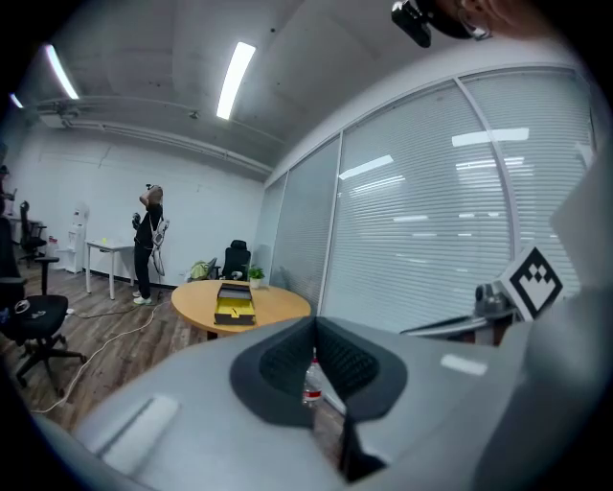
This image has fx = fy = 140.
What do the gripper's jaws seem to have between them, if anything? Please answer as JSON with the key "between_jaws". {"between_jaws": "clear plastic bottle with a red and white label"}
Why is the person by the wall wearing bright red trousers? The trousers the person is wearing are black, not bright red.
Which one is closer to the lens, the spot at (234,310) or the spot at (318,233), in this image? spot at (234,310)
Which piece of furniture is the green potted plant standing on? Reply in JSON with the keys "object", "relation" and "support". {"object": "green potted plant", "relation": "on", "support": "round wooden table"}
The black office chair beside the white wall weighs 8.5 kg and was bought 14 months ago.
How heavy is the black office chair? 8.5 kg
